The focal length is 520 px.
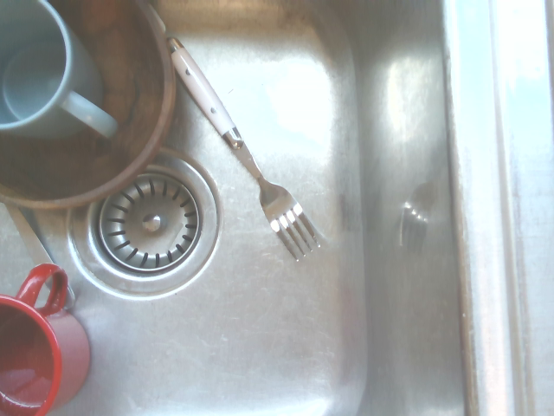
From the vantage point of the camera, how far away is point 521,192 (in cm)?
21.4

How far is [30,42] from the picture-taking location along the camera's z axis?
0.386 meters

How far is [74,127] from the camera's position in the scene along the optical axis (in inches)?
14.66

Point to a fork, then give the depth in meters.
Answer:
[260, 178], 0.408 meters

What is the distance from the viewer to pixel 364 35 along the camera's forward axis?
371mm

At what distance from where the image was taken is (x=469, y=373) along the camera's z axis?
0.214m

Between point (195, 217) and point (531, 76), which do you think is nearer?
point (531, 76)

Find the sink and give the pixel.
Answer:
(286, 329)

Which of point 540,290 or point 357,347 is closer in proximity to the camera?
point 540,290

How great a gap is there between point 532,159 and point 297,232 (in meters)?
0.214

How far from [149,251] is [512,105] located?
11.44 inches

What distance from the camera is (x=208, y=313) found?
403mm

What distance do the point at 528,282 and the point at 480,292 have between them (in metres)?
0.019

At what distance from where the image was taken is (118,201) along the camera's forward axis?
16.41 inches

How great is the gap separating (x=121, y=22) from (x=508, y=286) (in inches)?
12.53

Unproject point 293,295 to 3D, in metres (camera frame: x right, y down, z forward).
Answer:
(0.012, 0.071, 0.404)

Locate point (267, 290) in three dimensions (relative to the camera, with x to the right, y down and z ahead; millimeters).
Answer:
(-8, 67, 404)

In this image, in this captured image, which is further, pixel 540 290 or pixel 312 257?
pixel 312 257

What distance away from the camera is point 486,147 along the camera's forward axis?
21.7 cm
